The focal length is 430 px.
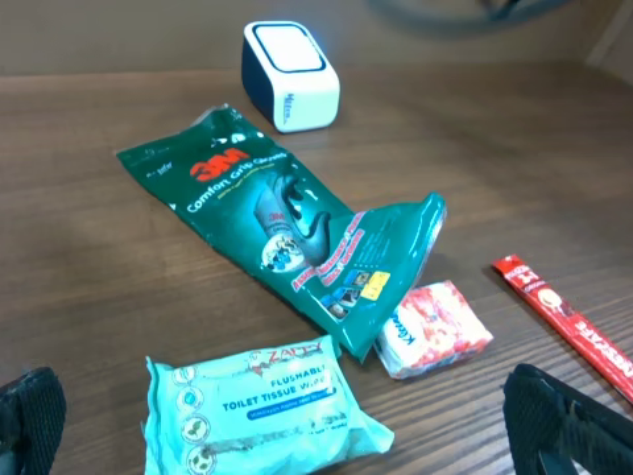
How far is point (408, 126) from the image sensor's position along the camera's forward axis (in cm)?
57.2

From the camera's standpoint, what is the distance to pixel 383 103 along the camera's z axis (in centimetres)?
61.2

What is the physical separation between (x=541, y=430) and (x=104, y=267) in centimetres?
30.2

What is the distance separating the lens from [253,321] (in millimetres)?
298

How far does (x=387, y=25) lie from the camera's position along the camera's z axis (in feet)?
2.262

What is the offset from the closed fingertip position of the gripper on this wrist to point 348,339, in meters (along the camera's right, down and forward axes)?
(0.027, 0.028, 0.168)

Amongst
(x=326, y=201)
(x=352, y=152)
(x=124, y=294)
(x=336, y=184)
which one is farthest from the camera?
(x=352, y=152)

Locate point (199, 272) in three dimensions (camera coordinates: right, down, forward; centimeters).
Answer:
(-8.9, 2.7, 32.1)

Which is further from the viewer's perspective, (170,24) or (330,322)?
(170,24)

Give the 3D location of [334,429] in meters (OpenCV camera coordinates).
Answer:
(0.009, 0.099, 0.222)

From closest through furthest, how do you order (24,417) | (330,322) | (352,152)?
(24,417), (330,322), (352,152)

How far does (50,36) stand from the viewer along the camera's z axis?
0.494 meters

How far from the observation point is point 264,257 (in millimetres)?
303

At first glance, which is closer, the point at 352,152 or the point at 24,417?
the point at 24,417

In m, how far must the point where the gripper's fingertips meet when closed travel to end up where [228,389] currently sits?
0.143

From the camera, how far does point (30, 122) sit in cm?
43.3

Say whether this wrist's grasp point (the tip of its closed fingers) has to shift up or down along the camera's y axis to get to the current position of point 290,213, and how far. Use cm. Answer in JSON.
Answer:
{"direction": "up", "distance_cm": 5.4}

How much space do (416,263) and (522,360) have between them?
11.0 cm

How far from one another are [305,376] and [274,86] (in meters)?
0.335

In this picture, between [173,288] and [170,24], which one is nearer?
[173,288]

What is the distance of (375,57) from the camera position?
72.0 centimetres

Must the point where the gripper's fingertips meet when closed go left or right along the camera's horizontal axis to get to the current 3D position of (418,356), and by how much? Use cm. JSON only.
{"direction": "right", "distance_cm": 7.1}

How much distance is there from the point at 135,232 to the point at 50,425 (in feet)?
0.904

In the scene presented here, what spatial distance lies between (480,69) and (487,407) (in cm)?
68.5

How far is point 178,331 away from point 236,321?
0.131 ft

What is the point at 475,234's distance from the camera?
421 millimetres

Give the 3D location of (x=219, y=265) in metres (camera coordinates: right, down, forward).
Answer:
(-0.076, 0.022, 0.331)
